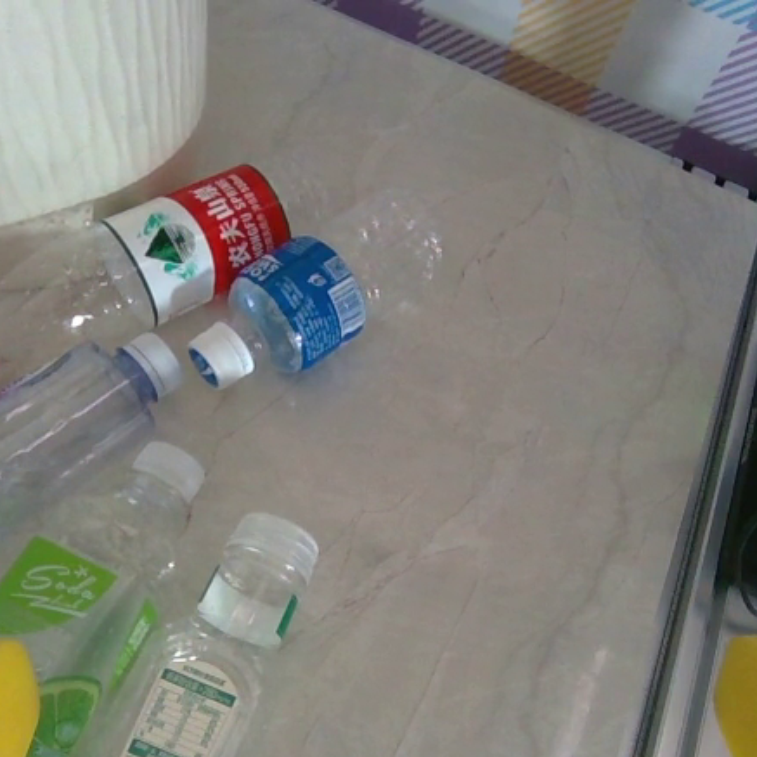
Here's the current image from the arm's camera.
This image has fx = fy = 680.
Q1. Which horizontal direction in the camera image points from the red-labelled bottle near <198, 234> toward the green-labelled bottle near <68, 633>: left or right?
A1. left

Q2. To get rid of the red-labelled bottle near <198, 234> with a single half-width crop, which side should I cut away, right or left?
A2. left

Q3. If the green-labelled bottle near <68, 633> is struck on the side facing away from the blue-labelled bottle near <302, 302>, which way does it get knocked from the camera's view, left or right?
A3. right

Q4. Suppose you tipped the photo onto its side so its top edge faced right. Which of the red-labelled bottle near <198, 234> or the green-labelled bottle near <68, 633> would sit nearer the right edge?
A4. the red-labelled bottle

